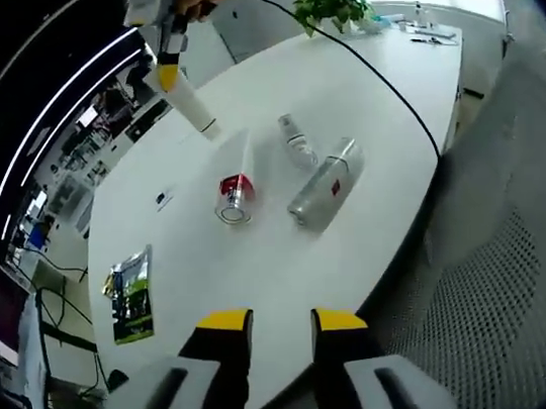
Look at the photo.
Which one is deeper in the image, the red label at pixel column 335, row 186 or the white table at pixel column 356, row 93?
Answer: the white table
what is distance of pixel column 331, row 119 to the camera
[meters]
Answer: The depth is 0.331 m.
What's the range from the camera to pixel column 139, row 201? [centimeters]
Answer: Close to 44.3 cm.
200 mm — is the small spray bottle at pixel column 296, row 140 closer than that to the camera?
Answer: no
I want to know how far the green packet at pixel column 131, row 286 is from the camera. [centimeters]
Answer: Depth: 27.5 cm.
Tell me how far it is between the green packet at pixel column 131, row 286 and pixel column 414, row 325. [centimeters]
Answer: The distance is about 38.0 cm.
